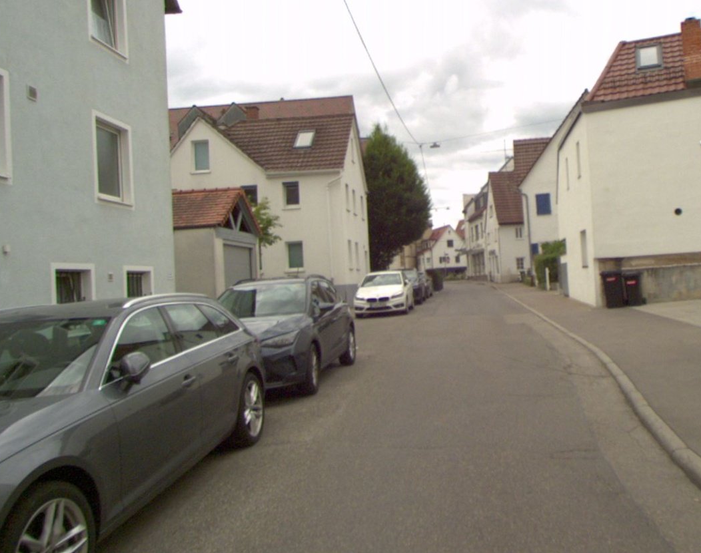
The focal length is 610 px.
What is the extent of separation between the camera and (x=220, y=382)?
5139 mm

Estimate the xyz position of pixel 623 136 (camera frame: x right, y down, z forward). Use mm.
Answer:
(7617, -3870, 15708)

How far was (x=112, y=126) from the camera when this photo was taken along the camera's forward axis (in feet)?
37.5

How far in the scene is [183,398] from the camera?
176 inches

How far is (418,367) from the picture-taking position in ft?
32.4

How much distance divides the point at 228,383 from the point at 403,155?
113 feet

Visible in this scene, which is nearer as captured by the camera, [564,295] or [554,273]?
[564,295]

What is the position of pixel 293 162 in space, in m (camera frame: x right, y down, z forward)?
(-2.18, -4.85, 26.34)

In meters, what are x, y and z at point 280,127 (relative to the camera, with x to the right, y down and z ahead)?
(-2.94, -6.85, 28.69)

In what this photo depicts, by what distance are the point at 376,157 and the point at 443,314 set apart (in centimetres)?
1986

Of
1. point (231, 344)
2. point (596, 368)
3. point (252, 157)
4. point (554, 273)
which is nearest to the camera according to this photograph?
point (231, 344)

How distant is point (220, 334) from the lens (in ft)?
19.1

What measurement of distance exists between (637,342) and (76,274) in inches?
370

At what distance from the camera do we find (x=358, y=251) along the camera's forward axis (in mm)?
28479

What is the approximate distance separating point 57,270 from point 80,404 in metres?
6.23

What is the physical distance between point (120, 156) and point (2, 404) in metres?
7.90

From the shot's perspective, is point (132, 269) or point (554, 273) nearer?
point (132, 269)

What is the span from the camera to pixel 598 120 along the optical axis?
16030 millimetres

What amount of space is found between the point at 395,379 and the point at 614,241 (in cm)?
991

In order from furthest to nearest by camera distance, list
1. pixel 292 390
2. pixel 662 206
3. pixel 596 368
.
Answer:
pixel 662 206
pixel 596 368
pixel 292 390

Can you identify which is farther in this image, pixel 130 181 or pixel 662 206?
pixel 662 206

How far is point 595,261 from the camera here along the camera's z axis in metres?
16.1

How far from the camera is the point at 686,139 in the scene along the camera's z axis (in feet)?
49.0
